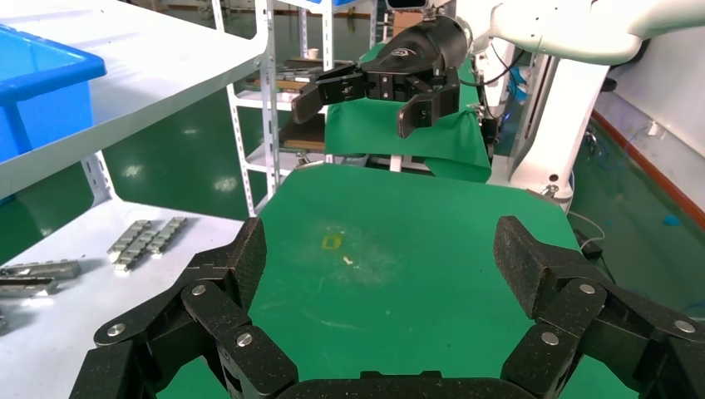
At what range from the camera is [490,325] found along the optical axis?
0.521 metres

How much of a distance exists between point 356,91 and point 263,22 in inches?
14.12

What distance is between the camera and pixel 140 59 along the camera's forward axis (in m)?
0.503

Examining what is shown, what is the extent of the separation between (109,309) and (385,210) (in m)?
0.545

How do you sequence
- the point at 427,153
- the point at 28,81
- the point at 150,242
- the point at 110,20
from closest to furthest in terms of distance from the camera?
the point at 28,81, the point at 110,20, the point at 150,242, the point at 427,153

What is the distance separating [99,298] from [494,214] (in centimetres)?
78.9

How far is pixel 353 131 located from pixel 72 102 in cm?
128.3

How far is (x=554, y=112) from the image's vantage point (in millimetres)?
1829

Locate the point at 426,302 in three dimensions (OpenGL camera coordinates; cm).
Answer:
(11.1, -15.1, -55.2)

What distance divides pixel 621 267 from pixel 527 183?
29.44 inches

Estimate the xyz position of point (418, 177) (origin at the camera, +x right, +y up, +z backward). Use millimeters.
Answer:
(158, 65, -883)

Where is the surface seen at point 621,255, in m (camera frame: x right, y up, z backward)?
(1.626, -0.313, -2.176)

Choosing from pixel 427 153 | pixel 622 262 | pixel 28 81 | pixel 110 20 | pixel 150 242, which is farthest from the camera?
pixel 622 262

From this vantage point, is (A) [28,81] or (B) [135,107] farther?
(B) [135,107]

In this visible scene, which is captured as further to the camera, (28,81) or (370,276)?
(370,276)

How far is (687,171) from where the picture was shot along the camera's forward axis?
2.719 meters

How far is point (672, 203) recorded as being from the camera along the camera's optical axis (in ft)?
8.913

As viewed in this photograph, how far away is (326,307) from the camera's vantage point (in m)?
0.536

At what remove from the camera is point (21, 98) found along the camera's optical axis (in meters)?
0.254

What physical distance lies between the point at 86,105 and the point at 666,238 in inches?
120.69

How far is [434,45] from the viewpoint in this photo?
38.1 centimetres

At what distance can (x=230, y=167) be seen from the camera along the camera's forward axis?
267.1 cm

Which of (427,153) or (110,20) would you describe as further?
(427,153)
